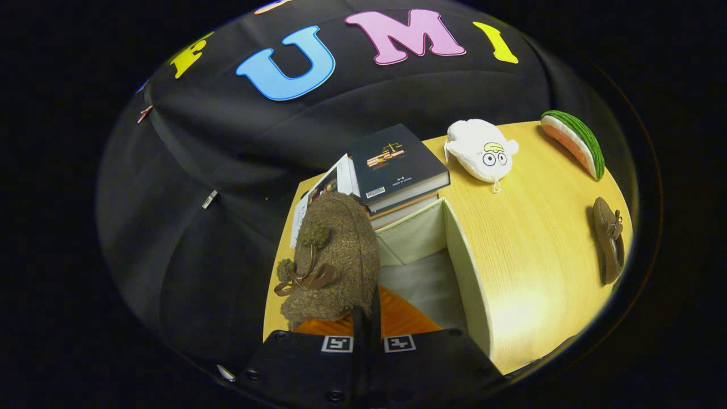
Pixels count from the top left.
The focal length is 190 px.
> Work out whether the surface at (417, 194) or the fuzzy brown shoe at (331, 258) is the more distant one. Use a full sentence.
Out of the surface at (417, 194) and the fuzzy brown shoe at (331, 258), the one further from the camera is the surface at (417, 194).
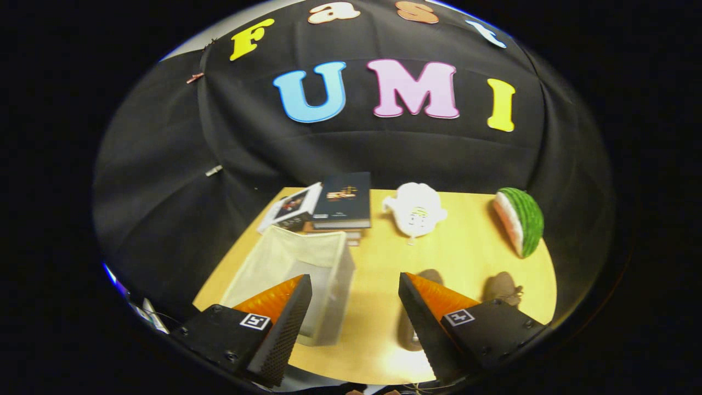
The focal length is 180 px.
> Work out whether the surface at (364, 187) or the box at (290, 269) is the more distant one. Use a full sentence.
Out of the surface at (364, 187) and the box at (290, 269), the one further from the camera is the surface at (364, 187).
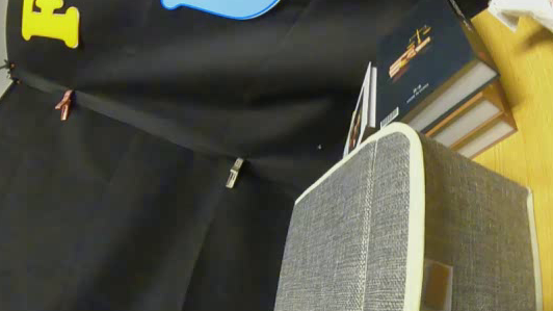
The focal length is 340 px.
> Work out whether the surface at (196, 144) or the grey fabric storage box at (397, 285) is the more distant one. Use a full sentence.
Out of the surface at (196, 144) and the grey fabric storage box at (397, 285), the one further from the camera is the surface at (196, 144).
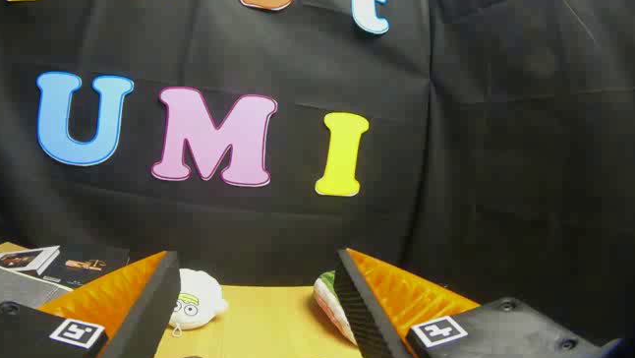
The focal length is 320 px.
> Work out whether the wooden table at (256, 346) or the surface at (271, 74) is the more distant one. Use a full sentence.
Out of the wooden table at (256, 346) and the surface at (271, 74), the one further from the camera is the surface at (271, 74).
